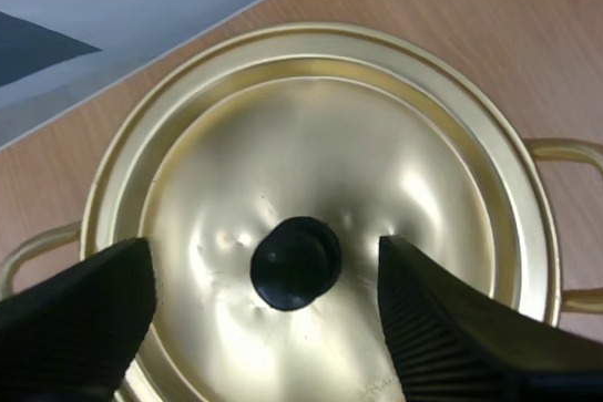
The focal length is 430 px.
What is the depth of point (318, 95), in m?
0.167
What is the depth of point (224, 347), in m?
0.167
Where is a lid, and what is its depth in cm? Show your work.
Pixel: (334, 127)
Edge pixels: (84, 217), (548, 217)
Size in pixels = 548 - 84 = 464 px
Physical size ~ 17.4 cm
Distance = focal length * physical size / size in pixels = 430 * 17.4 / 464 = 16.1 cm
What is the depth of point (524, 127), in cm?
21.8
